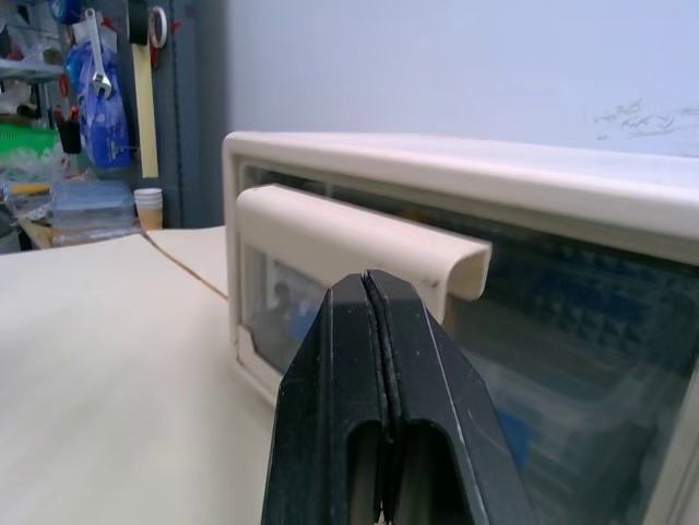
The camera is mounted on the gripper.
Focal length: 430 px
**Which is closer to where the photo was taken from, the surface at <447, 242> or the surface at <481, 384>? Return JSON.**
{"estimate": "surface at <481, 384>"}

**For this image, determine the depth of the surface at <363, 282>. In inches, please. Roughly is fine. Return JSON.**
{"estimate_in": 4}

**Farther one, the surface at <536, 201> or the surface at <164, 124>? Return JSON.**
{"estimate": "surface at <164, 124>"}

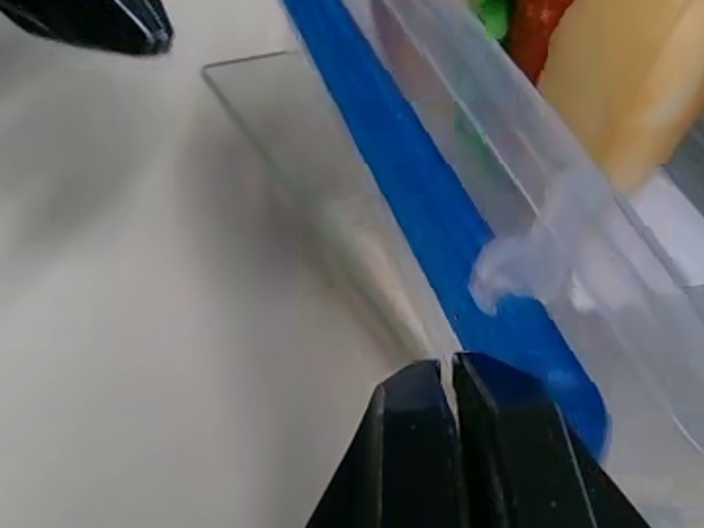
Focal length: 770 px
**Which is closer to where the photo was taken from, the surface at <461, 478> or the surface at <180, 267>? Return JSON.**
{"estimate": "surface at <461, 478>"}

**For this image, determine the depth of the surface at <258, 269>. In inches, please. Roughly is fine. Return JSON.**
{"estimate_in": 8}

**Farther one, the surface at <233, 371> or the surface at <494, 287>? Return JSON.**
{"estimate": "surface at <233, 371>"}

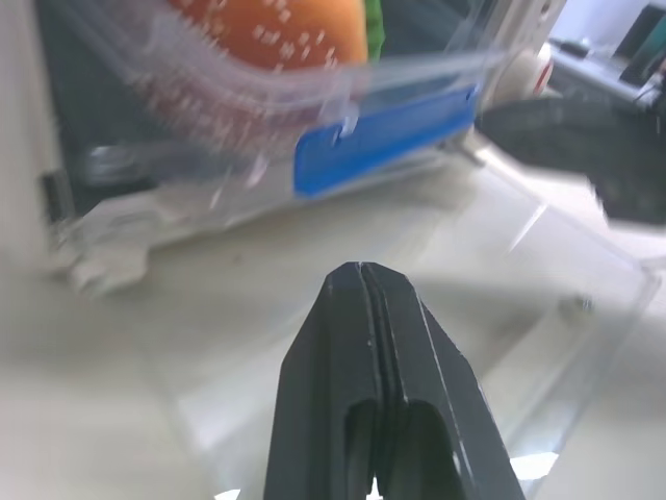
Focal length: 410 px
**Which is closer to where the photo was taken from, the surface at <142, 269> or the surface at <502, 266>? Return JSON.**
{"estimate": "surface at <142, 269>"}

**For this image, determine the depth of the surface at <619, 356>. In inches, please. Roughly is fine. Return JSON.**
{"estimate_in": 7}

**Farther one, the surface at <602, 355> or the surface at <472, 418>? Return JSON.**
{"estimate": "surface at <602, 355>"}

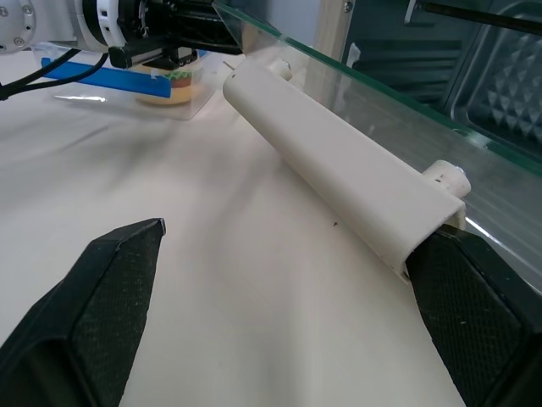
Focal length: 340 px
**Which is closer to where the photo was taken from, the surface at <223, 376> or the surface at <455, 189>? Return JSON.**
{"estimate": "surface at <455, 189>"}

**For this image, determine the depth of the surface at <131, 196>. In inches, please. Roughly is fine. Return JSON.**
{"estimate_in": 11}

**Farther one, the surface at <495, 338> or the surface at <218, 170>? Return JSON.**
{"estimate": "surface at <218, 170>"}

